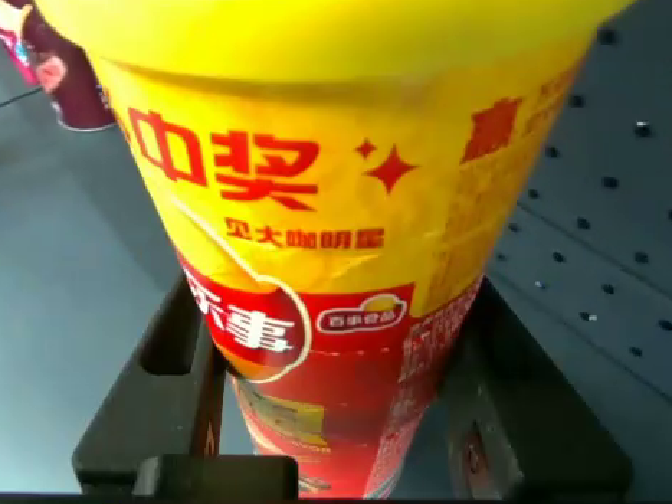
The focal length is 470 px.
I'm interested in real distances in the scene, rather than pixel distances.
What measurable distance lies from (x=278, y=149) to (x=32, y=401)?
0.797ft

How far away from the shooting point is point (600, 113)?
0.652 ft

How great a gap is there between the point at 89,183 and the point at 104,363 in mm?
146

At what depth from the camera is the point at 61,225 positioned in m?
0.295

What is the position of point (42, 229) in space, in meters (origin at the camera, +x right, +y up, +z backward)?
(-0.192, 0.015, -0.292)

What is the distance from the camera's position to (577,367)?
251 millimetres

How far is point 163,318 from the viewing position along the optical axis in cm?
9.4

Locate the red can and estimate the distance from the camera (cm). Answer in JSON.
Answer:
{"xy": [321, 252], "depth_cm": 5.7}

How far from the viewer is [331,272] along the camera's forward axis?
60 millimetres

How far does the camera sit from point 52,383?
0.228 metres

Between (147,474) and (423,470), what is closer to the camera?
(147,474)

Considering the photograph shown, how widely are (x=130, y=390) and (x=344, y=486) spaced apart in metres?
0.067

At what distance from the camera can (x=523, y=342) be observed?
93 millimetres

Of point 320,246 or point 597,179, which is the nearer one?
point 320,246

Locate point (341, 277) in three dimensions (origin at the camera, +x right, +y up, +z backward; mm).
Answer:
(1, -3, -61)

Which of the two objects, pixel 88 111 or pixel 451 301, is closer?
pixel 451 301

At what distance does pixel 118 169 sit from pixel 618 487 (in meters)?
0.340

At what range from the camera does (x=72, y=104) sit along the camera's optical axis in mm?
336
